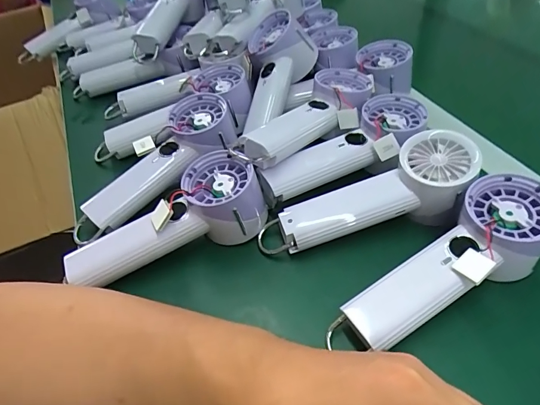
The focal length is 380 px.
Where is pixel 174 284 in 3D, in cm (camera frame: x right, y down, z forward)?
(-8.2, 7.0, 33.0)

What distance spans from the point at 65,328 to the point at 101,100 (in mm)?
368

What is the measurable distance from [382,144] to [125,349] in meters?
0.265

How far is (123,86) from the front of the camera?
503 millimetres

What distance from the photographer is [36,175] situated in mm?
587

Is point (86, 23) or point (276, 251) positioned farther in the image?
point (86, 23)

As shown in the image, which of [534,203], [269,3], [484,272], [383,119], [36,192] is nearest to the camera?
[484,272]

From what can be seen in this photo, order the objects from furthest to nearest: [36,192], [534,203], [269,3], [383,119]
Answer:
1. [36,192]
2. [269,3]
3. [383,119]
4. [534,203]

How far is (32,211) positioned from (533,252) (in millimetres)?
660

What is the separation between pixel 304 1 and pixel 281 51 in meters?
0.156

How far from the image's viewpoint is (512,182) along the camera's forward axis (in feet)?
0.965

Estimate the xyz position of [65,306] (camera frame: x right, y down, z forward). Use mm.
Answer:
(-132, 67, 247)

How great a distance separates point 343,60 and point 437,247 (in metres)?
0.275

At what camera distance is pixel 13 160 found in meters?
0.576

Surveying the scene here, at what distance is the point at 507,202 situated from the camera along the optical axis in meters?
0.291

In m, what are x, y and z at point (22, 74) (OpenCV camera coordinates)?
(-0.434, -0.224, 0.676)

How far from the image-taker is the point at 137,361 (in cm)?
21.7

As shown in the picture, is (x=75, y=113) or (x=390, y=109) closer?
(x=390, y=109)

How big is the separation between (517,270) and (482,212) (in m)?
0.054

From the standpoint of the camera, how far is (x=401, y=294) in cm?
27.1

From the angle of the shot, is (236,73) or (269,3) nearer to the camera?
(236,73)

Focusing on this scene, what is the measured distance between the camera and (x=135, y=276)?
0.329 meters

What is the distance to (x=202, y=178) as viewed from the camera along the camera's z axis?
34.7 centimetres
